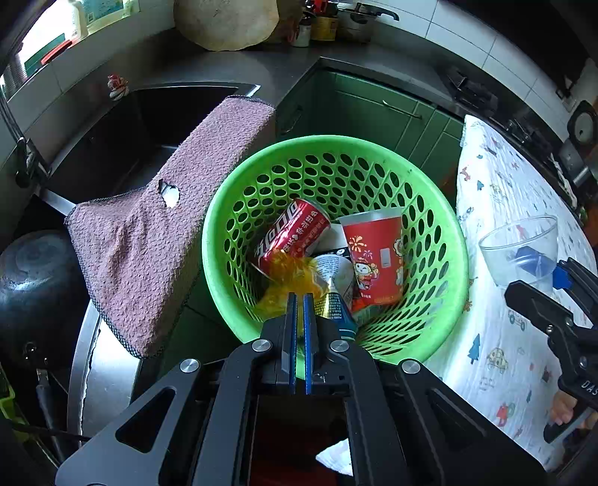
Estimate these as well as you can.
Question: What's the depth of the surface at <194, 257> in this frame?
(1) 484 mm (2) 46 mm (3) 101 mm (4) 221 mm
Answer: (4) 221 mm

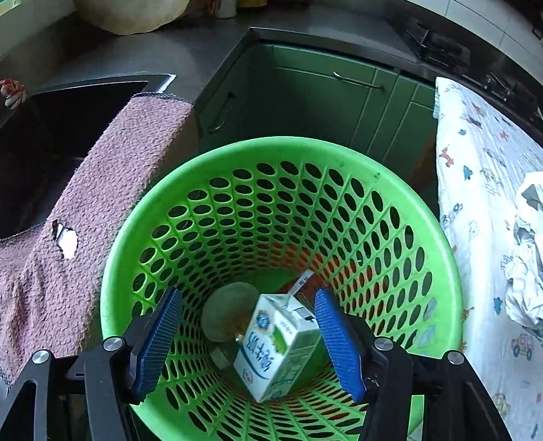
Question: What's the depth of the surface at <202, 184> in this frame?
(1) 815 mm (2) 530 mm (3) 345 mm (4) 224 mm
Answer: (4) 224 mm

